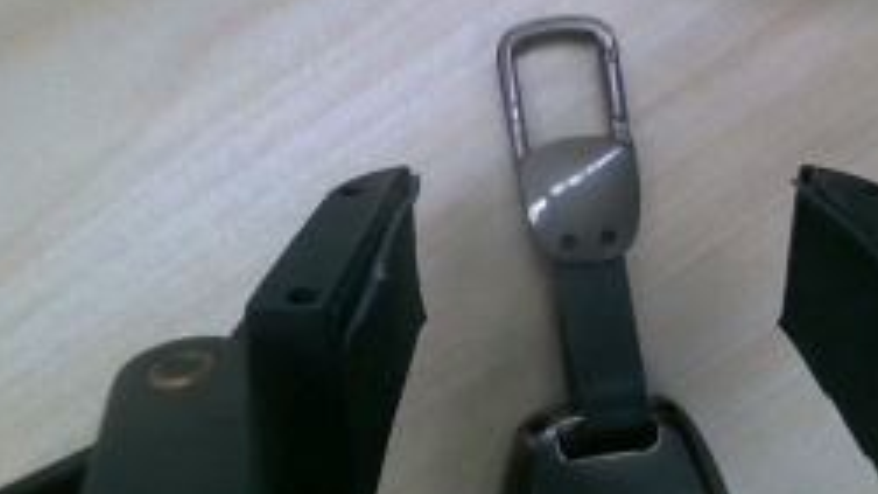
would the metal carabiner at (578,176) be more than 0.051 m across
a) No
b) Yes
Answer: a) No
camera to the metal carabiner at (578,176) distance pls
a) 0.077 m
b) 0.128 m
Answer: b) 0.128 m
Report the longest visible dimension of the metal carabiner at (578,176).
a) 0.043 m
b) 0.064 m
Answer: a) 0.043 m
